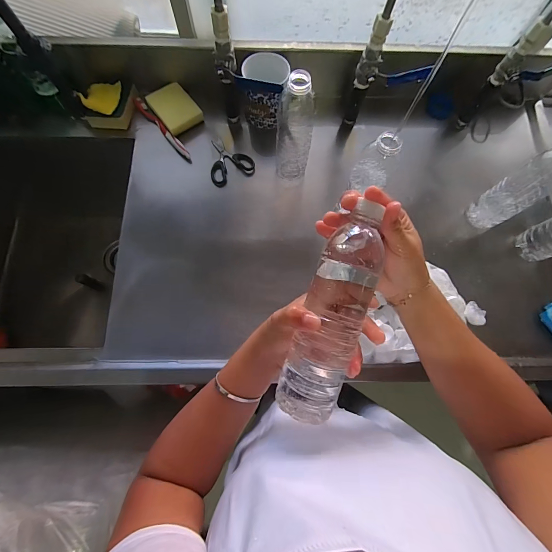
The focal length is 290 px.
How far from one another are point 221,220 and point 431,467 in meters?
0.49

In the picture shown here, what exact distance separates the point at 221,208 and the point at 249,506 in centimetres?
48.1

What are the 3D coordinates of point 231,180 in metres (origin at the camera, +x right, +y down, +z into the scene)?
(-0.091, -0.194, 0.596)

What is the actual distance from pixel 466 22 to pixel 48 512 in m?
1.04

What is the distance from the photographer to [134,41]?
55.7cm

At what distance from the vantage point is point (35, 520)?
32.0cm

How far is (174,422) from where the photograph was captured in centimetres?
34.1

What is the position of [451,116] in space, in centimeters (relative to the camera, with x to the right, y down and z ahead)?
(38.9, -35.3, 64.9)

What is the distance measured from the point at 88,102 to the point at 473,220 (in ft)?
2.61

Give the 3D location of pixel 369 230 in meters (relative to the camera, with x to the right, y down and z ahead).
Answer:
(0.085, -0.042, 0.268)

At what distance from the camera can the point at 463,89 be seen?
2.010 ft

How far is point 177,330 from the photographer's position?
0.52m

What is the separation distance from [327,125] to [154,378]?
2.112 ft

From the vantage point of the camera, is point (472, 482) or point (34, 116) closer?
point (472, 482)

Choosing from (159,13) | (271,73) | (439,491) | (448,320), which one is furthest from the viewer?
(159,13)

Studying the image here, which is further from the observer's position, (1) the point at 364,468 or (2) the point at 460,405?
(2) the point at 460,405

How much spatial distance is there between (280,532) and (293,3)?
0.79m

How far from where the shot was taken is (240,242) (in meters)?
0.53

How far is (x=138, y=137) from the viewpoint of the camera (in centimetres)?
60.5

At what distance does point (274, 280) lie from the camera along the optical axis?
0.52 m

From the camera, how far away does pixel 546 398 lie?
84.4 cm

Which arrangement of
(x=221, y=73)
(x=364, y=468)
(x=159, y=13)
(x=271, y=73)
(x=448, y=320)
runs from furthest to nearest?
1. (x=159, y=13)
2. (x=271, y=73)
3. (x=221, y=73)
4. (x=448, y=320)
5. (x=364, y=468)
